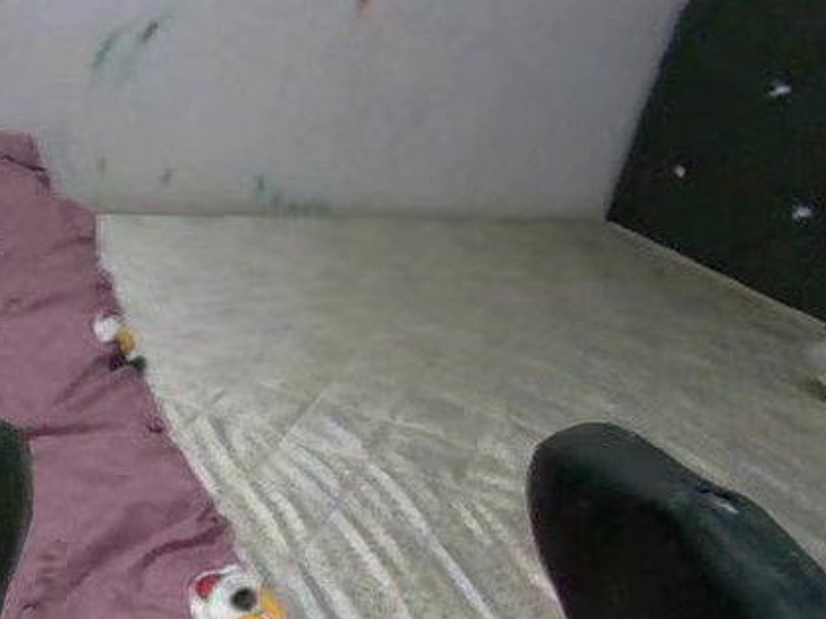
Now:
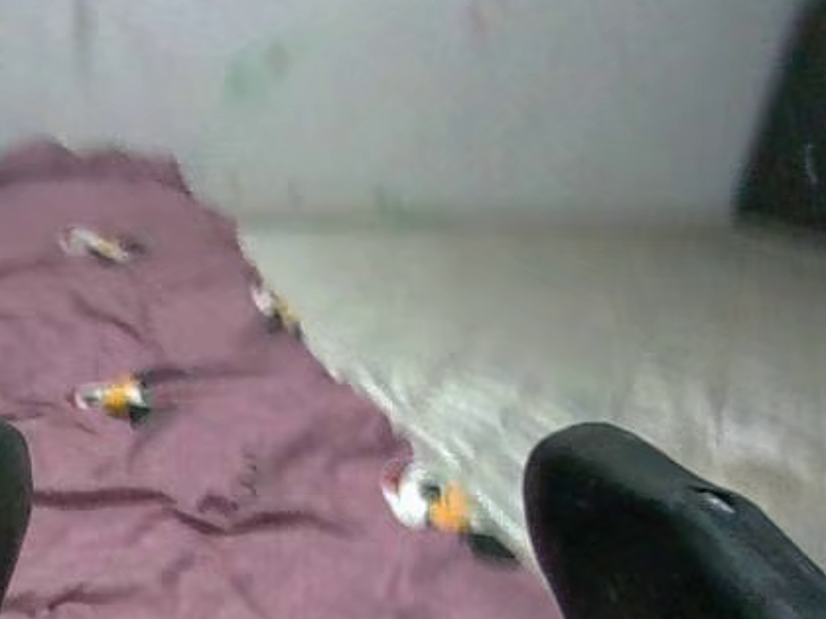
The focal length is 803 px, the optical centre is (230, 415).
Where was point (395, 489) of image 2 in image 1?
[203, 595]
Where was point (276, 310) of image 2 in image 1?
[119, 342]
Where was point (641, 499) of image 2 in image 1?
on the gripper
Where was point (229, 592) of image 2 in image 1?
out of view
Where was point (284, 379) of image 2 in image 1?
[110, 439]
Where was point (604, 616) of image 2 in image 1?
on the gripper
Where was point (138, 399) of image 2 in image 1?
out of view
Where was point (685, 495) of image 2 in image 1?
on the gripper
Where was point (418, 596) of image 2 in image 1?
out of view
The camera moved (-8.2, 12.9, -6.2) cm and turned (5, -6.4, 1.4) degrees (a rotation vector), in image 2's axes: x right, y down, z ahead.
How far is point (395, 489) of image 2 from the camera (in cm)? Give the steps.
In image 1: (203, 595)
Lens distortion: small
Without the rotation = (203, 595) rotated by (-5, 6.4, -1.4) degrees = (299, 670)
Shift in y = 670 - 489 = 181 px
Pixels from centre = 670 - 415 = 255 px
Depth = (focal length · move down - pixels from centre · move ahead) / shift = (803 · 12.9 - 255 · (-6.2)) / 181 = (10358.7 - (-1581)) / 181 = 11939.7 / 181 = 66.0 cm
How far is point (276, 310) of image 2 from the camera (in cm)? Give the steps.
In image 1: (119, 342)
Lens distortion: small
Without the rotation = (119, 342) rotated by (-5, 6.4, -1.4) degrees = (209, 414)
Shift in y = 414 - 310 = 104 px
Pixels from centre = 414 - 415 = -1 px
Depth = (focal length · move down - pixels from centre · move ahead) / shift = (803 · 12.9 - (-1) · (-6.2)) / 104 = (10358.7 - 6.2) / 104 = 10352.5 / 104 = 99.5 cm
